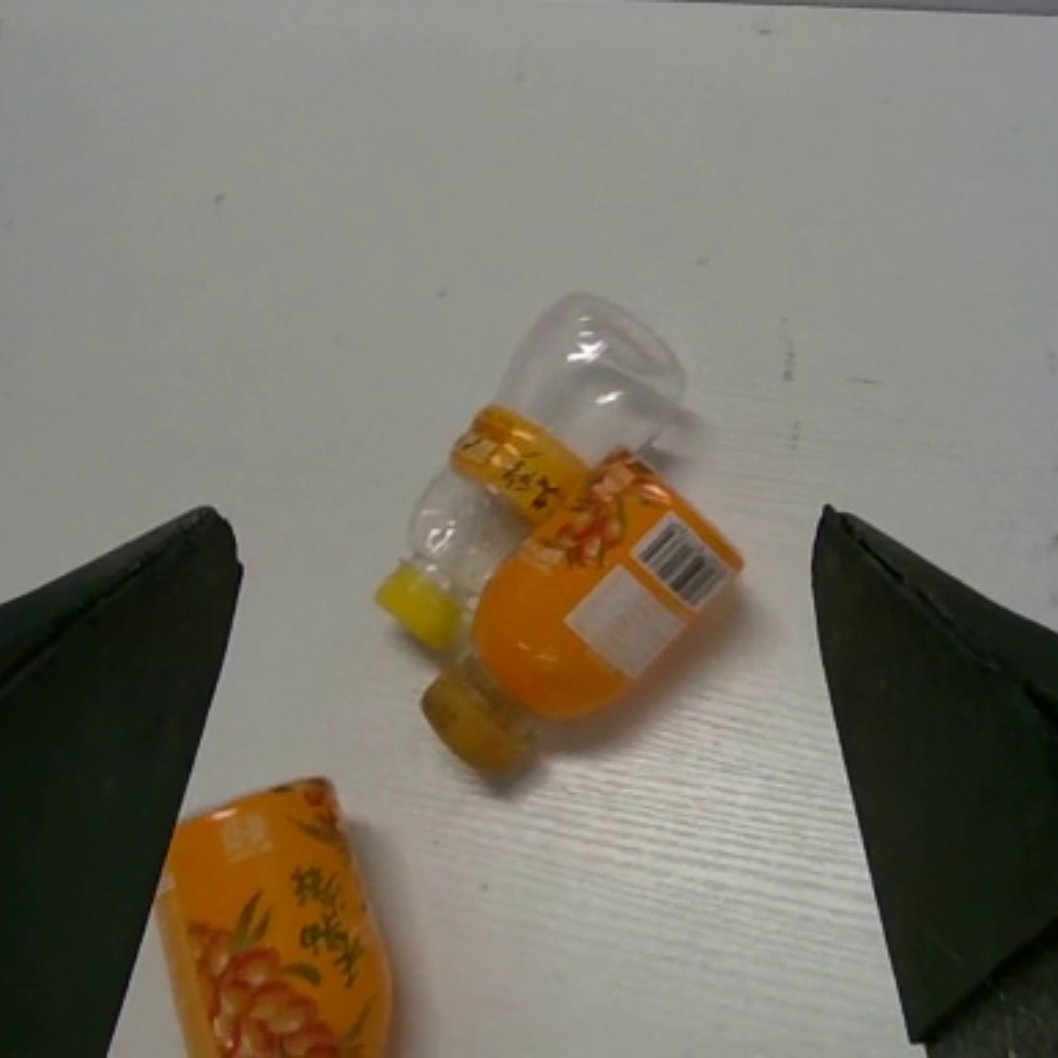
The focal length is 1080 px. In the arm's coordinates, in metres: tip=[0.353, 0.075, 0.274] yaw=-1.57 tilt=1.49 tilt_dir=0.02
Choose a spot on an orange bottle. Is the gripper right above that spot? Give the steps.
Orange bottle: at (626, 566)
Spot straight below the gripper: (688, 891)
Offset right in the image ~ -0.009 m
Offset up in the image ~ 0.088 m
Image right, in the arm's axes = (cos(yaw), sin(yaw)) = (cos(-1.57), sin(-1.57)) = (0.001, -1.000)
Image up, in the arm's axes = (-sin(yaw), cos(yaw)) = (1.000, 0.001)
Move = offset right * image right + offset up * image up = -0.009 * (0.001, -1.000) + 0.088 * (1.000, 0.001) = (0.088, 0.009) m
New position = tip + move = (0.353, 0.075) + (0.088, 0.009) = (0.441, 0.084) m
Length of the move = sqrt(0.088**2 + 0.009**2) = 0.088 m
Lined up (within 0.02 m)? 0.088 >= 0.02, so no
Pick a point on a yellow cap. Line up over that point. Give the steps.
Yellow cap: at (478, 722)
Spot straight below the gripper: (688, 891)
Offset right in the image ~ -0.065 m
Offset up in the image ~ 0.049 m
Image right, in the arm's axes = (cos(yaw), sin(yaw)) = (cos(-1.57), sin(-1.57)) = (0.001, -1.000)
Image up, in the arm's axes = (-sin(yaw), cos(yaw)) = (1.000, 0.001)
Move = offset right * image right + offset up * image up = -0.065 * (0.001, -1.000) + 0.049 * (1.000, 0.001) = (0.049, 0.065) m
New position = tip + move = (0.353, 0.075) + (0.049, 0.065) = (0.402, 0.140) m
Length of the move = sqrt(0.049**2 + 0.065**2) = 0.081 m
Already lined up (within 0.02 m)? 0.081 >= 0.02, so no
